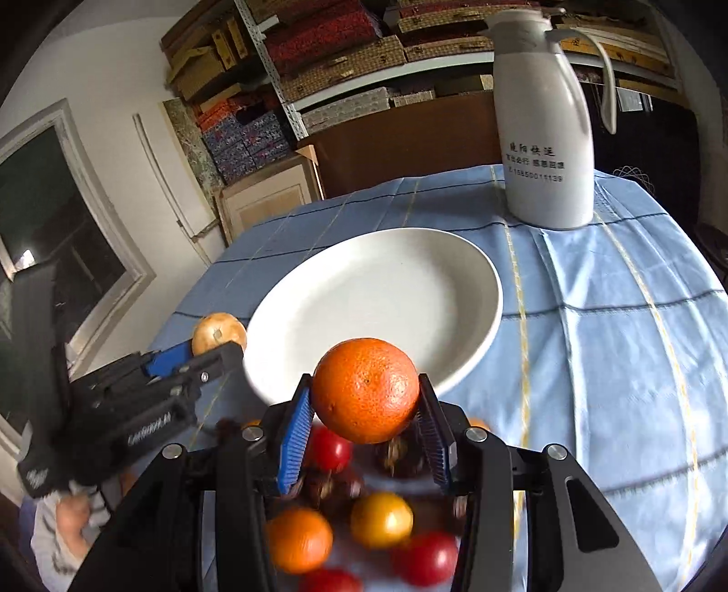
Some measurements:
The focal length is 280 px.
Is the point at <245, 226> further away from the camera than the point at <447, 237>? yes
Is it the case that the point at <481, 391> is closer to the camera than the point at <257, 125>? yes
3 cm — is the point at <447, 422> closer than that to the camera? no
depth from camera for the point at <232, 237>
I need it in centimetres. A rough figure will do. 141 cm
how far away is the point at <559, 334> from the camera in this shot
I need it in centimetres. A rough figure will do. 20 cm
